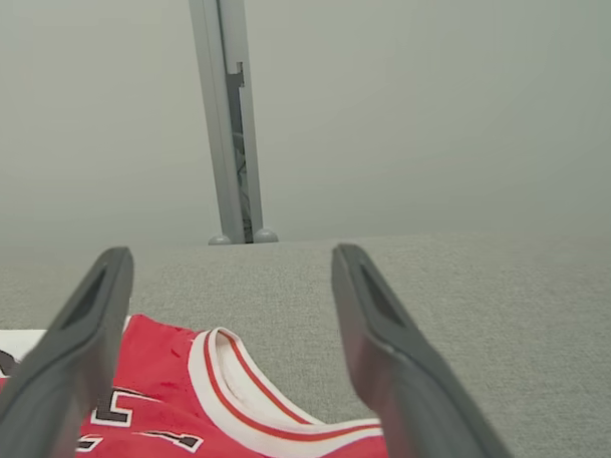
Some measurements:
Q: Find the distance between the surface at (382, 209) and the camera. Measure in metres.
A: around 0.794 m
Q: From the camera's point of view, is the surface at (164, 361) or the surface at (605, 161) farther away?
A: the surface at (605, 161)
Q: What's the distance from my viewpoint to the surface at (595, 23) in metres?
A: around 0.688 m
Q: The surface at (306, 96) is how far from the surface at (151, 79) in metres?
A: around 0.222 m
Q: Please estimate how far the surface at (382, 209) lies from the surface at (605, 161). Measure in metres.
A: around 0.316 m
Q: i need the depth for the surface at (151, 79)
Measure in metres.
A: around 0.676 m
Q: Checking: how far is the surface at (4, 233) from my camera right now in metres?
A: around 0.759 m
